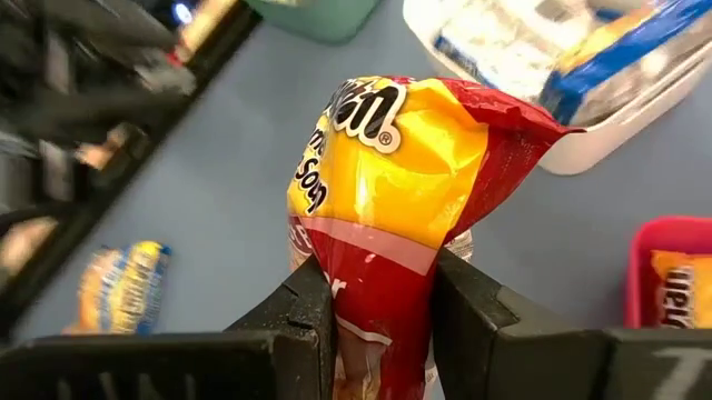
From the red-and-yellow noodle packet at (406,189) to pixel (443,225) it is 1.1 cm.
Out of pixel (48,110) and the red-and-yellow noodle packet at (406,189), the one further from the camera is pixel (48,110).
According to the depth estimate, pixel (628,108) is 20.6 cm from the camera.
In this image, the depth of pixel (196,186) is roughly 46.6 cm.
